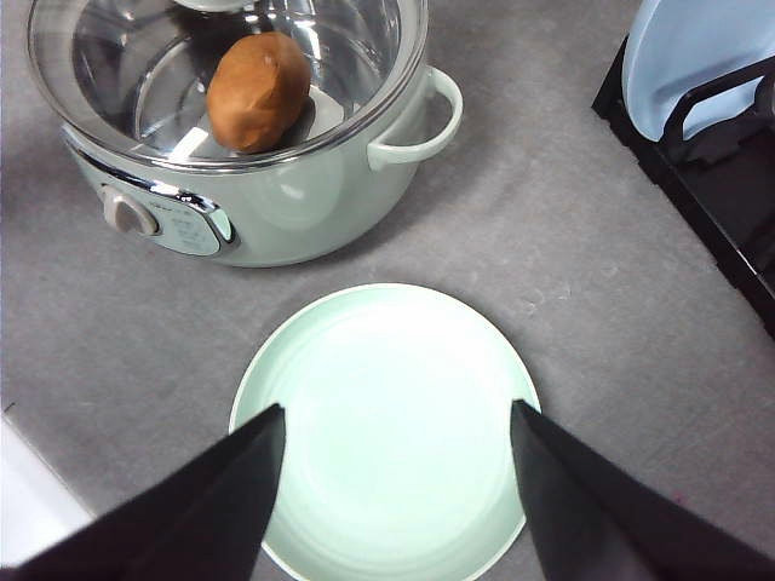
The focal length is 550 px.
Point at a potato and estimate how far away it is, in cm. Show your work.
Position in the image: (257, 91)
Edge pixels: (230, 149), (287, 35)
Size in the image = √((287 - 230)² + (149 - 35)²) = 127 px
Actual size ≈ 9.1 cm
Depth = focal length · actual size / size in the image = 550 · 9.1 / 127 = 39.4 cm
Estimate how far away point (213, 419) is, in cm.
37.8
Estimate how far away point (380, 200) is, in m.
0.38
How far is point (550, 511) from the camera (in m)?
0.10
